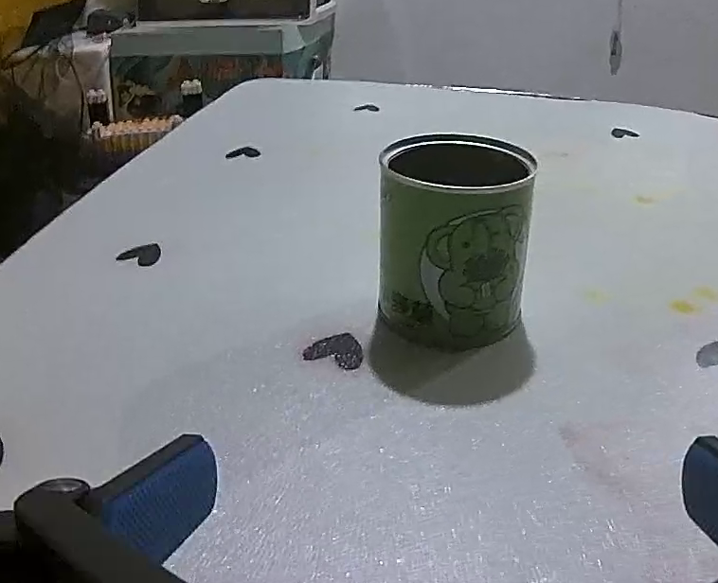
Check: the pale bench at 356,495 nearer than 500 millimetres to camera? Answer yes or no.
Yes

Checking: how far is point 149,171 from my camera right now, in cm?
Around 53.0 centimetres

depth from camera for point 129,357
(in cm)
Around 32.5 centimetres

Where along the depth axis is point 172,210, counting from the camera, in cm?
Around 46.7 centimetres

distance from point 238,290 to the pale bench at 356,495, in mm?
Around 160 millimetres

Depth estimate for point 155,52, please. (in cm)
Around 109.8 centimetres

